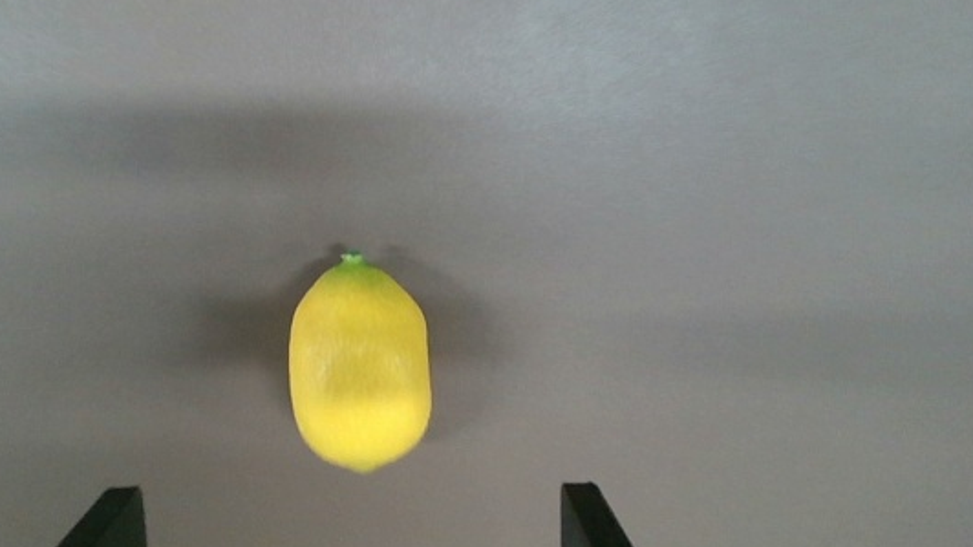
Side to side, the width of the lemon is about 0.06 m.
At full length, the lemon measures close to 0.09 m.
